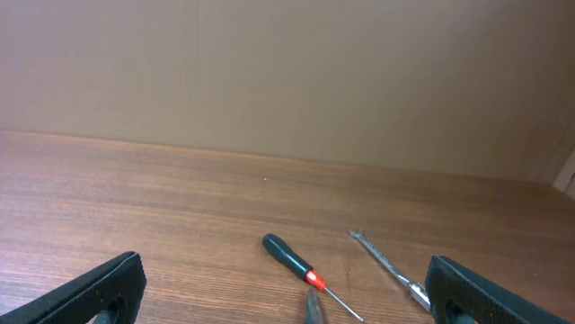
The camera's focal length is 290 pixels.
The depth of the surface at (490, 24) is 50.9 cm.
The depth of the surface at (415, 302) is 31.9 cm.
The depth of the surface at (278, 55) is 55.3 cm.
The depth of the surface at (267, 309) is 29.7 cm.
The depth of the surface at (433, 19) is 51.1 cm.
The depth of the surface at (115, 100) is 61.2 cm.
